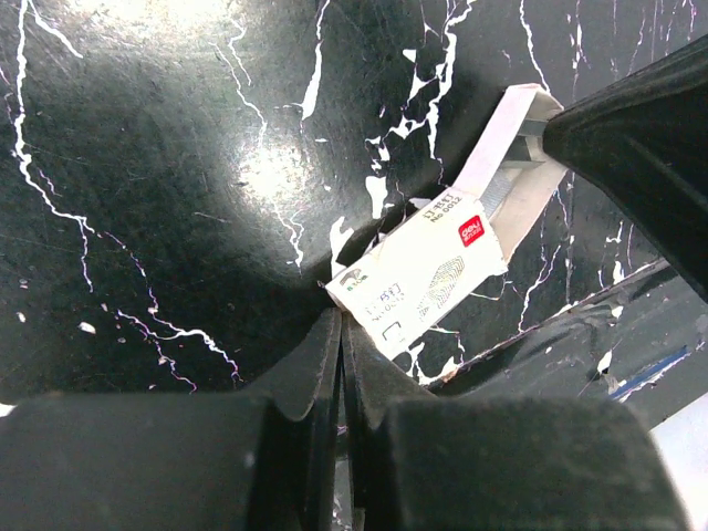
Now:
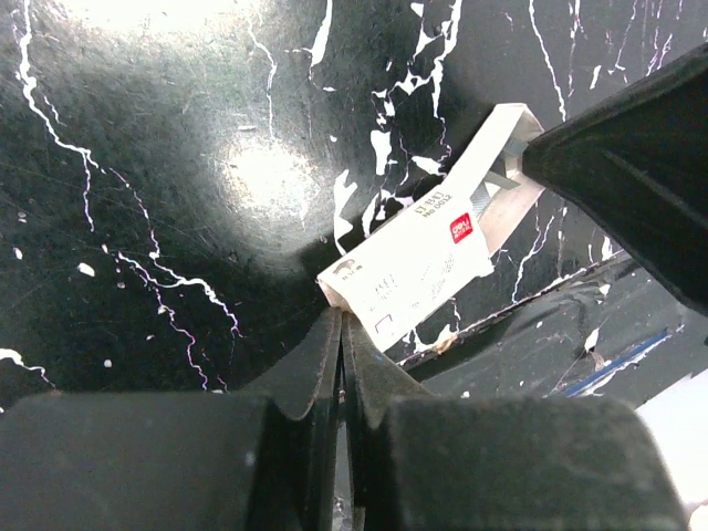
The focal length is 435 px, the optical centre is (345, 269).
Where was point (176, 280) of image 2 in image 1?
[175, 332]
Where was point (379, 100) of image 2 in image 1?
[374, 146]
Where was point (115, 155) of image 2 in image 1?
[110, 220]
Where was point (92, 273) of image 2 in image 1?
[93, 331]
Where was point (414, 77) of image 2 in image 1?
[408, 122]
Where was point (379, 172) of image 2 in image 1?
[376, 215]
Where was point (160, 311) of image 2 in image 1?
[161, 362]
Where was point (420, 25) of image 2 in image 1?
[414, 71]
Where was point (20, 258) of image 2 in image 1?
[23, 321]
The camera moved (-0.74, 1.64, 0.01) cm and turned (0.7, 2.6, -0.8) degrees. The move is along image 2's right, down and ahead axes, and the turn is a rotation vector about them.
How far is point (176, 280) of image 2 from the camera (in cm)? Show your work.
Match in image 1: (175, 332)
Lens distortion: small
Without the rotation = (175, 332) rotated by (-0.7, -2.6, 0.8) degrees = (151, 336)
Parallax in y = 336 - 280 = 56 px
Pixels from centre = 336 - 269 = 67 px
Depth = (focal length * move down - pixels from centre * move ahead) / parallax = (435 * 1.64 - 67 * 0.01) / 56 = (713.4 - 0.67) / 56 = 712.73 / 56 = 12.7 cm
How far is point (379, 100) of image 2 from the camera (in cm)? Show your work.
Match in image 1: (374, 146)
Lens distortion: small
Without the rotation = (374, 146) rotated by (-0.7, -2.6, 0.8) degrees = (356, 152)
Parallax in y = 152 - 100 = 52 px
Pixels from centre = 152 - 269 = -117 px
Depth = (focal length * move down - pixels from centre * move ahead) / parallax = (435 * 1.64 - (-117) * 0.01) / 52 = (713.4 - (-1.17)) / 52 = 714.57 / 52 = 13.7 cm
